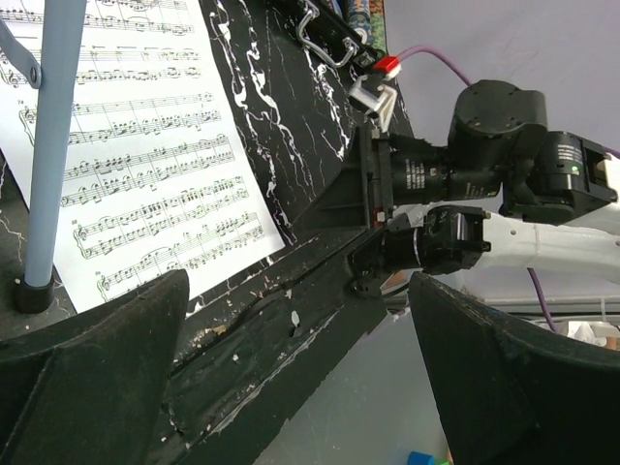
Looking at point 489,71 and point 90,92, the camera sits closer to point 90,92.
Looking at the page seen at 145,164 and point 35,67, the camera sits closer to point 35,67.
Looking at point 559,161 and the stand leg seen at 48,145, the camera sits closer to the stand leg seen at 48,145.
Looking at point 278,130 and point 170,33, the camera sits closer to point 170,33.
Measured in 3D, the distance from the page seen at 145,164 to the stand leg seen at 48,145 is 5.9 in.
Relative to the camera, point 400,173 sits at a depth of 14.4 in.
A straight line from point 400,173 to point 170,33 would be 10.1 in long.
